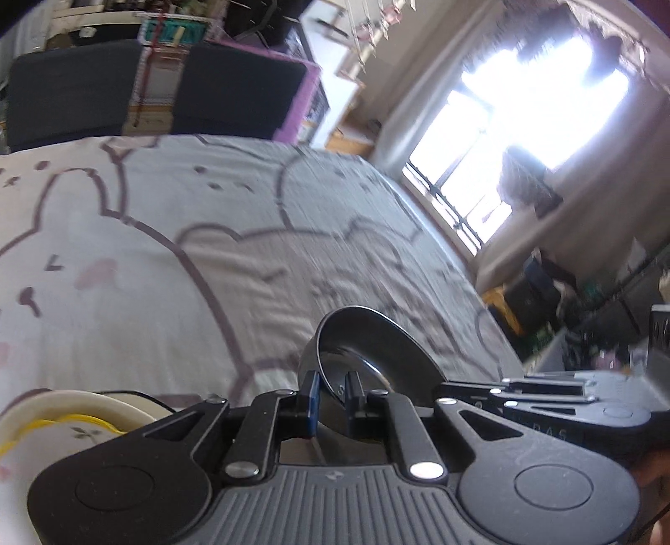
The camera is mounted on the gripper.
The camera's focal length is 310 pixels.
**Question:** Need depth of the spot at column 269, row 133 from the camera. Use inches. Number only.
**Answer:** 37.2

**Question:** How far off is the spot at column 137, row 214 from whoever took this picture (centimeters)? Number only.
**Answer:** 30.5

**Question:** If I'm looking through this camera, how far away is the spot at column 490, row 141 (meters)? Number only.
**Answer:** 2.117

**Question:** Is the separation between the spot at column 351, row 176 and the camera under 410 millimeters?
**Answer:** No.

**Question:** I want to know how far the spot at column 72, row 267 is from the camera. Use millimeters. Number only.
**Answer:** 230

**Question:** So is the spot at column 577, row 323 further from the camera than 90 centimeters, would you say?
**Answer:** Yes.

